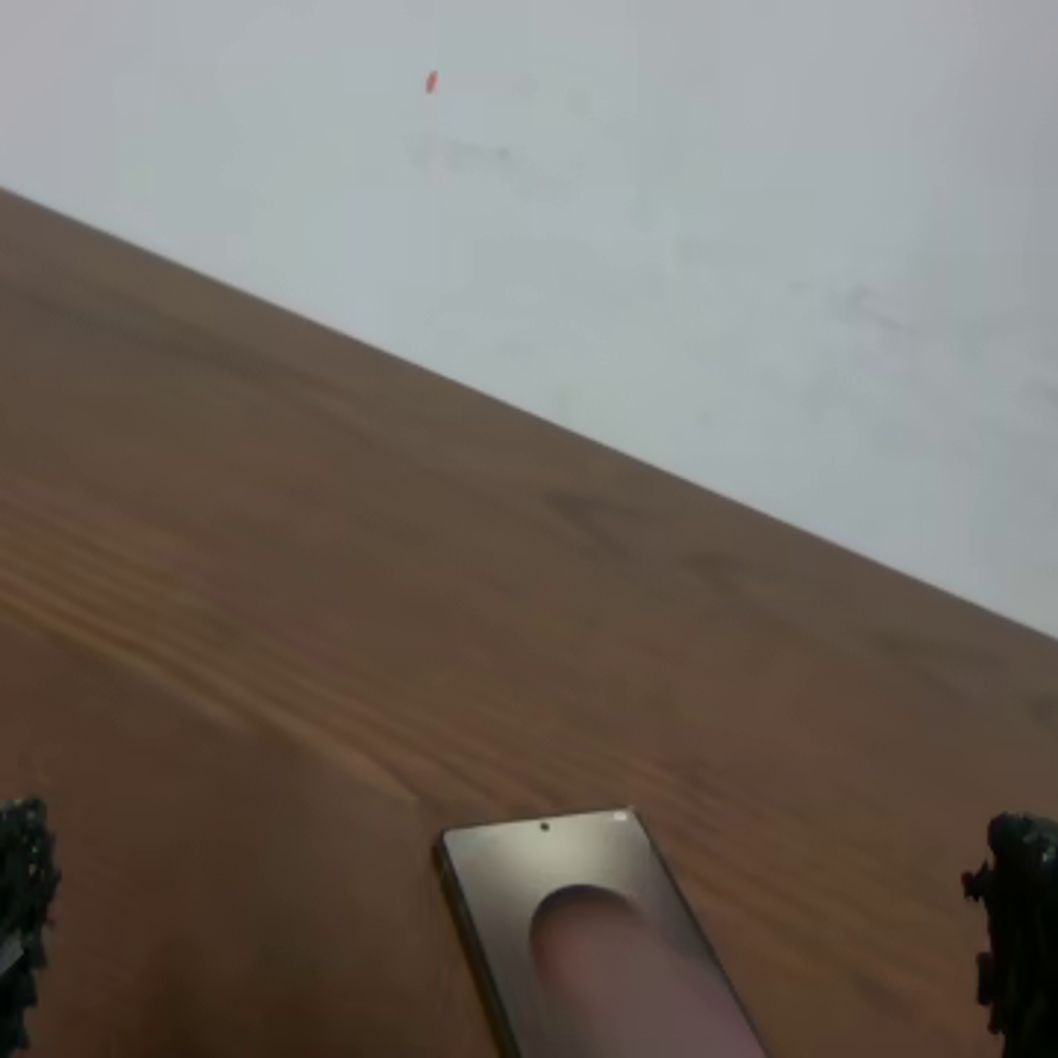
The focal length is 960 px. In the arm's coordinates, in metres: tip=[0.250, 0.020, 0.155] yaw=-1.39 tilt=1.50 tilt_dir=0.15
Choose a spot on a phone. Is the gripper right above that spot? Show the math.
Phone: pixel (601, 980)
Spot straight below the gripper: below the picture
Error right in the picture ≈ 0.080 m
Error up in the picture ≈ 0.110 m
Picture right, in the arm's axes = (cos(yaw), sin(yaw)) = (cos(-1.39), sin(-1.39)) = (0.180, -0.984)
Picture up, in the arm's axes = (-sin(yaw), cos(yaw)) = (0.984, 0.180)
Move = error right · picture right + error up · picture up = 0.080 · (0.180, -0.984) + 0.110 · (0.984, 0.180) = (0.123, -0.059) m
New position = tip + move = (0.250, 0.020) + (0.123, -0.059) = (0.373, -0.039) m
Distance to move = √(0.123² + (-0.059)²) = 0.136 m
Lined up (within 0.02 m)? 0.136 ≥ 0.02, so no
